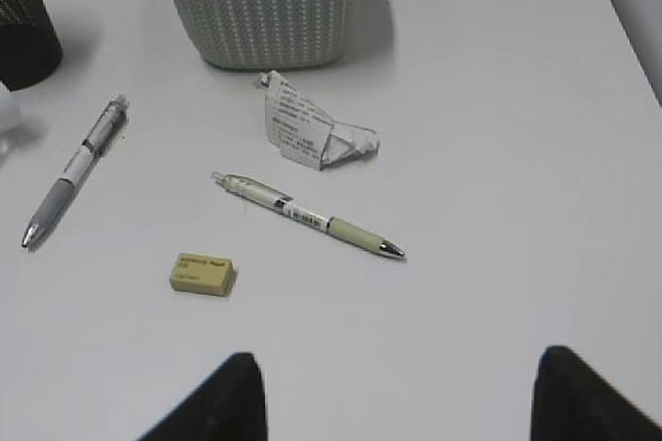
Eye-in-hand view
If this image loads line by line from the top down, which of the pen near (109,121) or the eraser near (199,273) appears on screen first? the pen
Which way should a virtual pan shift the view, right or left, so that the pen near (109,121) drifts toward the edge? right
